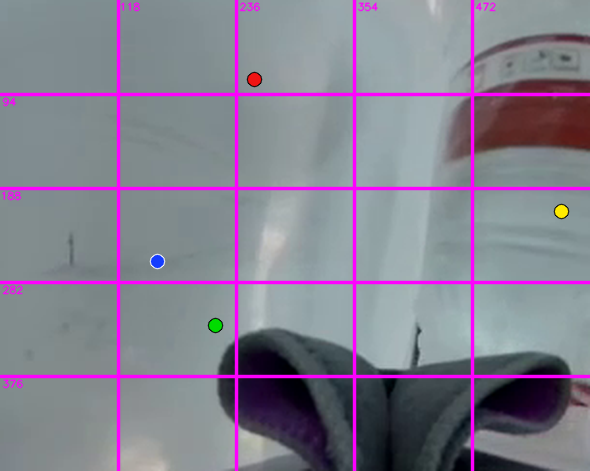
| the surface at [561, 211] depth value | 5.7 inches |
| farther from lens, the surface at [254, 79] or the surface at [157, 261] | The surface at [254, 79] |
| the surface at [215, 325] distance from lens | 11.3 inches |
